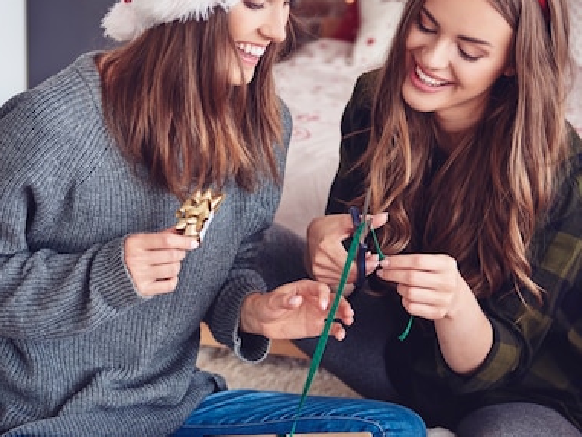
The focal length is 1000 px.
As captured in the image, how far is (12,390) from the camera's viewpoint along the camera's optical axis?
4.51 feet

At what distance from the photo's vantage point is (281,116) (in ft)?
5.15

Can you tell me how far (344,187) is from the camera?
178 cm

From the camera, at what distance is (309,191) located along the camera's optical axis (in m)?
2.13

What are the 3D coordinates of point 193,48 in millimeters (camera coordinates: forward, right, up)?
(1333, -131, 229)

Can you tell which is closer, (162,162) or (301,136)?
(162,162)

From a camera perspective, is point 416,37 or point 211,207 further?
point 416,37

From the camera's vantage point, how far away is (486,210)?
162 centimetres

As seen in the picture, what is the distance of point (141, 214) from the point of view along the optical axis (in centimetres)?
142

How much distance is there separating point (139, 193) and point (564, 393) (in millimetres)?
801

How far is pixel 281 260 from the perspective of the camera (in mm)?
1852

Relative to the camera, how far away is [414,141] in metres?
1.70

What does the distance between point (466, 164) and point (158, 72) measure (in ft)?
1.90

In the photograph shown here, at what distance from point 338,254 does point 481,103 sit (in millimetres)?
388

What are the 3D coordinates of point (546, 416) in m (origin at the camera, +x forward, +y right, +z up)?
(1.62, 0.41, -0.31)

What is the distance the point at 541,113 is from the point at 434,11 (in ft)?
0.77

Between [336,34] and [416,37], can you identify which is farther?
[336,34]

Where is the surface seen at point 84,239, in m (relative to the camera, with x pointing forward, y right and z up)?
(1.39, -0.29, -0.03)

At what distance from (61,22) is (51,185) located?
2.14 metres

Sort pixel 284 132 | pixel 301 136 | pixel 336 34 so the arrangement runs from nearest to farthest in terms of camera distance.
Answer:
1. pixel 284 132
2. pixel 301 136
3. pixel 336 34

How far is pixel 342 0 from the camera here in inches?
162

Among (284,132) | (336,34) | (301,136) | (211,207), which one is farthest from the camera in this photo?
(336,34)

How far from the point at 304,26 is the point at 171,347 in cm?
51
